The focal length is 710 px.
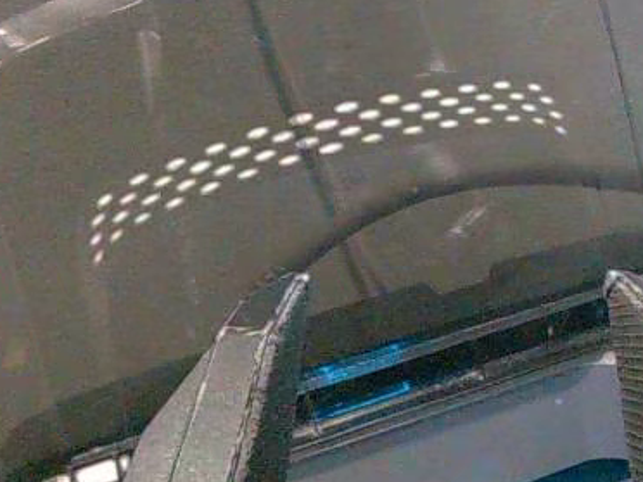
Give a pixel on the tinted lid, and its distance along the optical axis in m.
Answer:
(311, 126), 0.372 m

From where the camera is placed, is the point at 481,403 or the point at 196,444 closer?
the point at 196,444

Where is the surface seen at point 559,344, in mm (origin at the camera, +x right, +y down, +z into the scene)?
(141, 61, 410)

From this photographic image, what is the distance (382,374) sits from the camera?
0.41 metres

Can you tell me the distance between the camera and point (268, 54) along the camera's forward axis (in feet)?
1.18

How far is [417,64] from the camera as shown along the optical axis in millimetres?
371

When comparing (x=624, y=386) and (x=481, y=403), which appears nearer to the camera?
(x=624, y=386)

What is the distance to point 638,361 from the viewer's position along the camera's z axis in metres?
0.10

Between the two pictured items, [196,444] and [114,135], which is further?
[114,135]

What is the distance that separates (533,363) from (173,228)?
22.0 cm

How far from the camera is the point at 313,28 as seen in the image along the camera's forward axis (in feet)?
1.18

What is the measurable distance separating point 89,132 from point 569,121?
26.3 centimetres

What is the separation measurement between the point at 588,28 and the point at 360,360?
230 millimetres

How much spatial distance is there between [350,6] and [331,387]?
0.21 metres

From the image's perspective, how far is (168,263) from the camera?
1.246 feet

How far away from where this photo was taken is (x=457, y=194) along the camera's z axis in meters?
0.39

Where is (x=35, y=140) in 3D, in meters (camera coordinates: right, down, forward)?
(-0.144, -0.051, 0.360)

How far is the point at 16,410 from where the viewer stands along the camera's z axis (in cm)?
38.1
